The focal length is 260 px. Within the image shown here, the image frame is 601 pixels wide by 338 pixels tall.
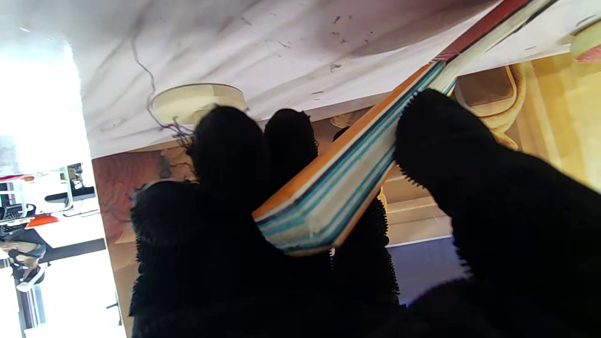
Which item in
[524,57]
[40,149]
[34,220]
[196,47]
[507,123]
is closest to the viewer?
[196,47]

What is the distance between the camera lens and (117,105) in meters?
0.231

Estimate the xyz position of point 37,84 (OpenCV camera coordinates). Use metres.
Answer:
(-0.177, -0.057, 0.171)

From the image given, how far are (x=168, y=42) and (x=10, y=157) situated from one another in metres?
0.299

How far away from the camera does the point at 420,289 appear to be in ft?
1.498

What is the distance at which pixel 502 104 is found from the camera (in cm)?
46.3

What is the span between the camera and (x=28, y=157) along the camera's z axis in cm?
31.4

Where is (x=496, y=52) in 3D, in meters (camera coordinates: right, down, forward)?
(0.243, -0.143, 0.312)

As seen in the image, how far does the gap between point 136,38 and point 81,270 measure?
12.620 ft

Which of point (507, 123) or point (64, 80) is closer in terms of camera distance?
point (64, 80)

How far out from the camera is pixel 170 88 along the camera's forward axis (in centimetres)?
22.4

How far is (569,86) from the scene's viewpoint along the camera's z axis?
17.96 inches

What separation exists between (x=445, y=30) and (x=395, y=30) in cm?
5.7

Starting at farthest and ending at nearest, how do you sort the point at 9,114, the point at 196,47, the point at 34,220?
1. the point at 34,220
2. the point at 9,114
3. the point at 196,47

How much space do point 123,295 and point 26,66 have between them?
498mm

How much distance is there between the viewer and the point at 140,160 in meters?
0.534

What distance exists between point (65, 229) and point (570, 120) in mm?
4151

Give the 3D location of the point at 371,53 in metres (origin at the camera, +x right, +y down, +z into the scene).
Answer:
(0.068, -0.109, 0.243)

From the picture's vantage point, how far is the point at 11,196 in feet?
6.894

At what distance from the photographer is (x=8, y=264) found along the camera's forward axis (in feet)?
8.726

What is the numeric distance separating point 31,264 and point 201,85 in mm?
3953

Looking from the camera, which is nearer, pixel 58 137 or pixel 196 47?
pixel 196 47

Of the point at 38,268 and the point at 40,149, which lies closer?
the point at 40,149
